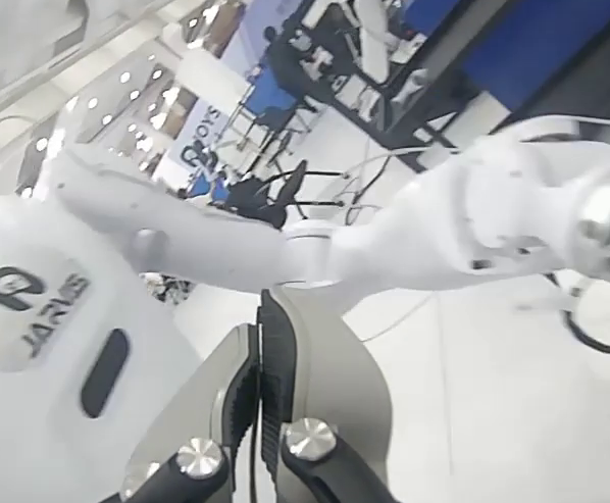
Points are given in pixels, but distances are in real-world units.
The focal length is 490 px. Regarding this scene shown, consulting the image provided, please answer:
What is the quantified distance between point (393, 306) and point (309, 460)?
2.12 meters

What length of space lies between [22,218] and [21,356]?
0.411 feet

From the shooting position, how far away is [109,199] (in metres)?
0.47

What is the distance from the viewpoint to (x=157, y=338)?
363mm

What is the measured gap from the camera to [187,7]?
630.9 cm

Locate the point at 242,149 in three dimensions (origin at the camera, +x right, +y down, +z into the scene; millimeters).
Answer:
(-585, -1073, 5373)

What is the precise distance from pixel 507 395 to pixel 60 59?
5.78m

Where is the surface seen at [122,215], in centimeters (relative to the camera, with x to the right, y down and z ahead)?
(-17.1, -3.6, 47.6)

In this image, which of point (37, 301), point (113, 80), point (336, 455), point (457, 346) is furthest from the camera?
point (113, 80)

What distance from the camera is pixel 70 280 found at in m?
0.31

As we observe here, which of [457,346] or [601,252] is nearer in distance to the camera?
[601,252]

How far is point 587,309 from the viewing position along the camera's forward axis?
542 mm

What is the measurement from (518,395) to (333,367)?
4.710ft

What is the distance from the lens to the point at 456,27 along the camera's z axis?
4.493ft

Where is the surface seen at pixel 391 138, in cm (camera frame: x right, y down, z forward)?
(23.5, -28.3, 133.9)

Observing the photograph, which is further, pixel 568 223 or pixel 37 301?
pixel 568 223

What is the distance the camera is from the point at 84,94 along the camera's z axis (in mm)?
5524

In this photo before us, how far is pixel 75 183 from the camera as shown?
0.46 meters

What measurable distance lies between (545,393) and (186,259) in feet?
3.76

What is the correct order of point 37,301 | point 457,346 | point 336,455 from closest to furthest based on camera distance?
point 336,455 → point 37,301 → point 457,346

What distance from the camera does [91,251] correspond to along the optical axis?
346 millimetres

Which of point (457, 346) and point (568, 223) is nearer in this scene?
point (568, 223)

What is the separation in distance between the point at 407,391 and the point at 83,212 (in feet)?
4.85
